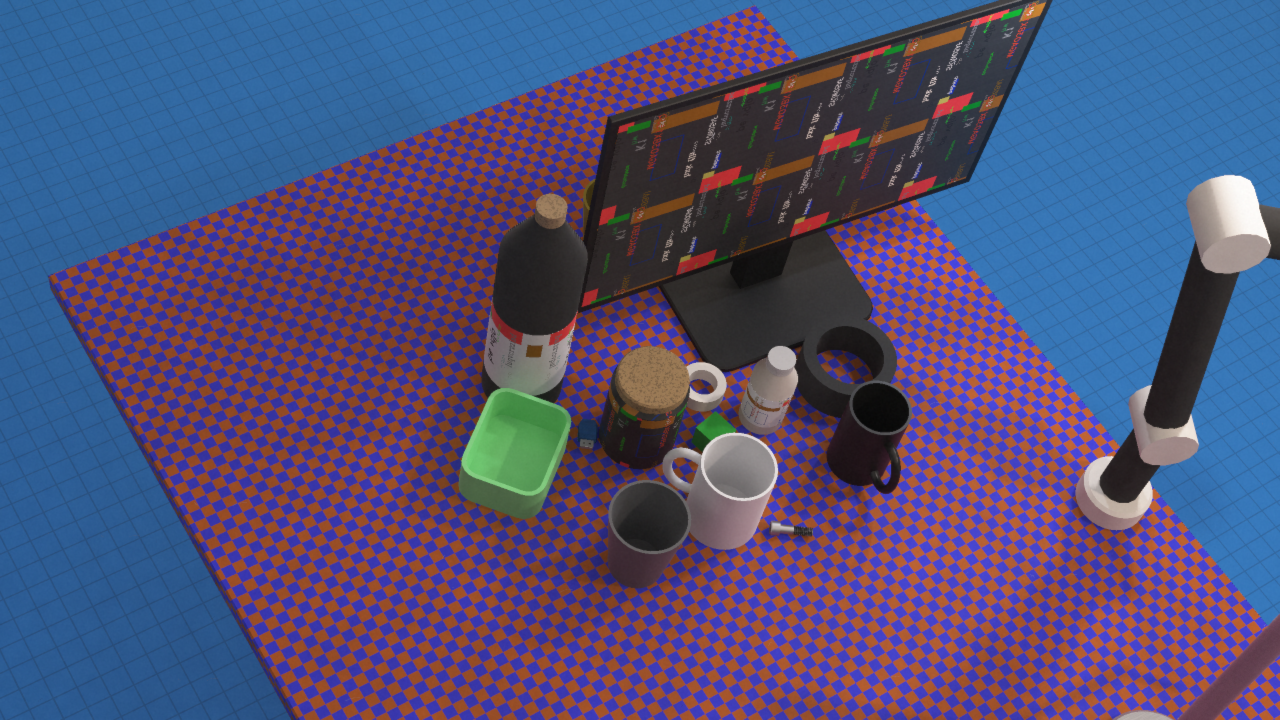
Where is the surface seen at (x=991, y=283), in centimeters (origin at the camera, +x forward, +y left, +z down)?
(315.7, -58.1, -12.6)

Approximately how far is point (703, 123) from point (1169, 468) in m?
1.46

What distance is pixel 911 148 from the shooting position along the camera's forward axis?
206.7cm

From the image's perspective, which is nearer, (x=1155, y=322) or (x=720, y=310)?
(x=720, y=310)

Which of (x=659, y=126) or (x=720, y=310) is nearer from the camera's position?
(x=659, y=126)

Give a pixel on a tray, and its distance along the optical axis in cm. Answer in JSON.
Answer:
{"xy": [514, 453], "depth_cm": 201.9}

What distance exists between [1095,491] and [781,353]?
0.38m

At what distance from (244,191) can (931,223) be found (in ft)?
4.08

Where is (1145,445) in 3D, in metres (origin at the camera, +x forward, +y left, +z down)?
(1.937, -0.512, 0.087)

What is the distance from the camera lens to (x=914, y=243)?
2.26 metres

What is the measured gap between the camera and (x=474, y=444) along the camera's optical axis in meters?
1.98

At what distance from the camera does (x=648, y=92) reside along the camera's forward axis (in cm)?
232.5

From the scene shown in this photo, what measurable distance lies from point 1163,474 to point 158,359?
166.0 cm

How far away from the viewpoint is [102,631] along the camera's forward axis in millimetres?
2605

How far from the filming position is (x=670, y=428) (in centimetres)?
197.2

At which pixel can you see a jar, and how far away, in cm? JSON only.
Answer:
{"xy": [644, 407], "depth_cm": 193.1}

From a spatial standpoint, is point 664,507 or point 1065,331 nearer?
point 664,507

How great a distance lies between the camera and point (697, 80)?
2348mm

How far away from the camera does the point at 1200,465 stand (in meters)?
3.02
